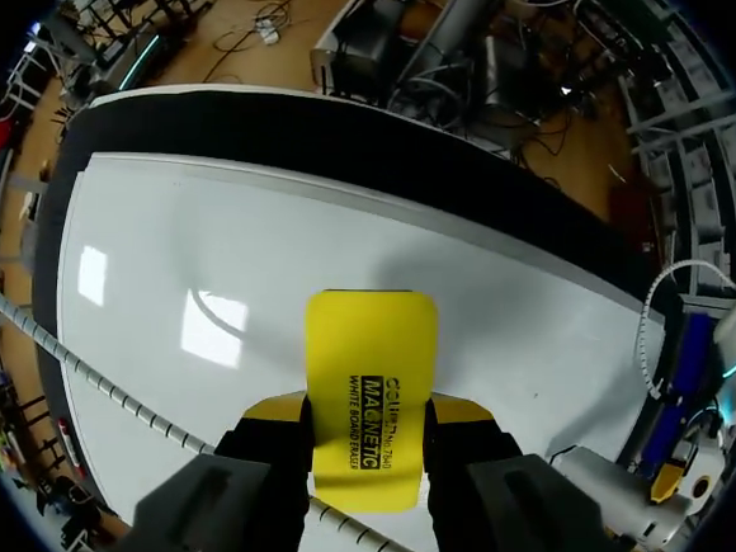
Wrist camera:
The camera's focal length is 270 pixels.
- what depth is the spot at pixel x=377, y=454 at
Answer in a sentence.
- The distance from the camera to the spot at pixel x=377, y=454 is 8.7 cm.
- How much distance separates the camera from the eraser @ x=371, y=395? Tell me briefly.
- The eraser @ x=371, y=395 lies at roughly 8.9 cm from the camera.
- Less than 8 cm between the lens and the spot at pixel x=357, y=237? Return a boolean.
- false
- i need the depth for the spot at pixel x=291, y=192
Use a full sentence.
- The distance between the camera and the spot at pixel x=291, y=192 comes out to 17.6 cm.
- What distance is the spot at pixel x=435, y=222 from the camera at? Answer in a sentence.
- From the viewpoint of this photo, the spot at pixel x=435, y=222 is 18.6 cm away.
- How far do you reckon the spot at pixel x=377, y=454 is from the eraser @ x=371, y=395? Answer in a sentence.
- In the real scene, the spot at pixel x=377, y=454 and the eraser @ x=371, y=395 are separated by 2.7 cm, point to point.
